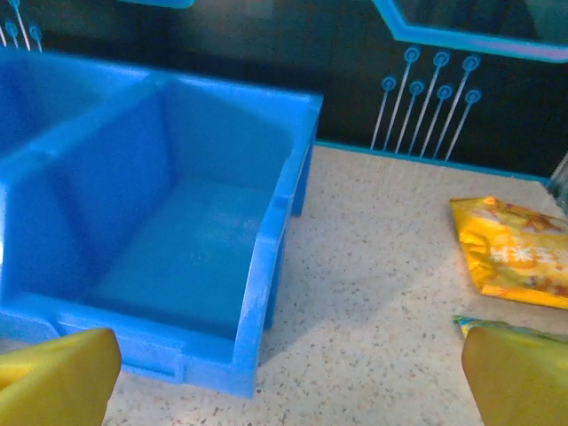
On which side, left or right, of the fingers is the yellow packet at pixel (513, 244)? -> right
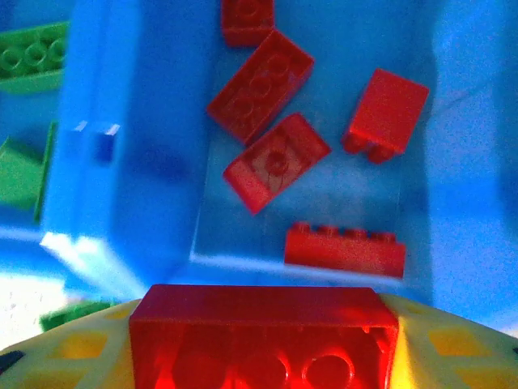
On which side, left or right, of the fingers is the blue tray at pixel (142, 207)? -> left
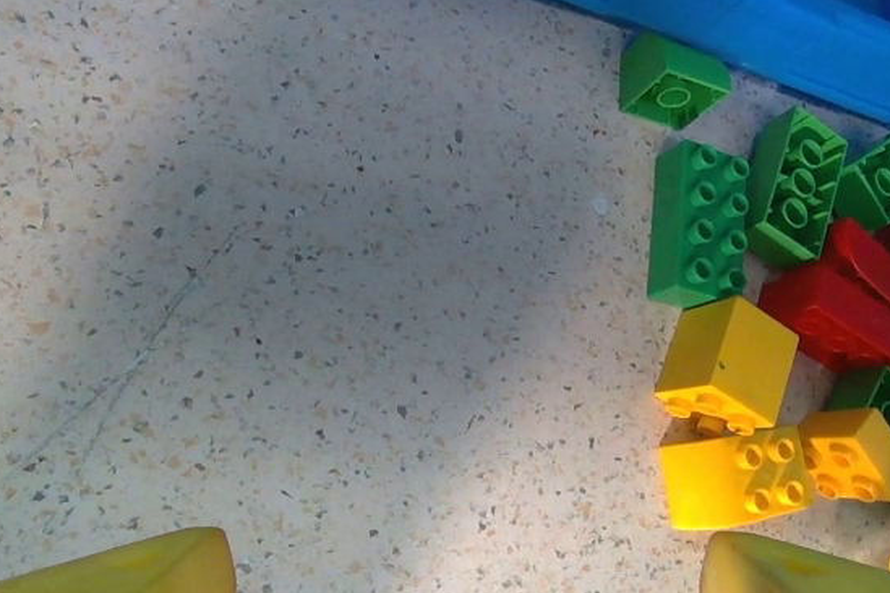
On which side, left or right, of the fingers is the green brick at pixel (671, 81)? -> right
